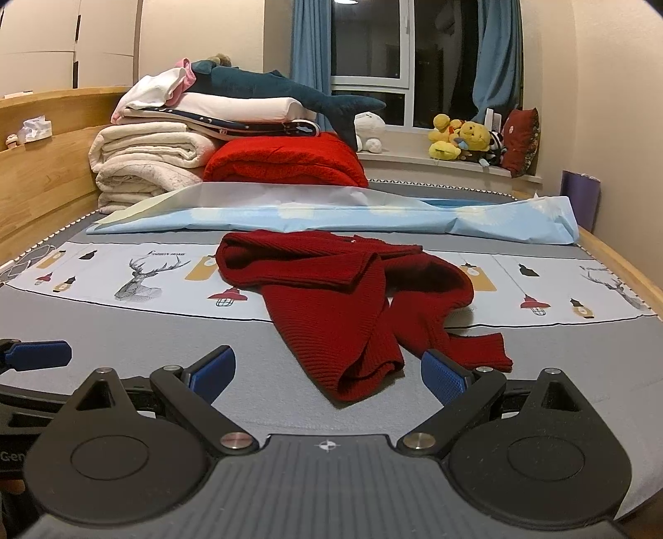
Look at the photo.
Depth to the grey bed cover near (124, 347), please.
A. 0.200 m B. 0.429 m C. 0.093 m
B
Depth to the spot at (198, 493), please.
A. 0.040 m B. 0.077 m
A
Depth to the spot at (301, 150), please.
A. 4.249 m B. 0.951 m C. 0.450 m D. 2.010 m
B
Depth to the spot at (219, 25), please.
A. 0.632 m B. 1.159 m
B
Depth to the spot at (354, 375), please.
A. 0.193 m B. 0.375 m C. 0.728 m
B
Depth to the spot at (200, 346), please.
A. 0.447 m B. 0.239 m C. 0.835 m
A
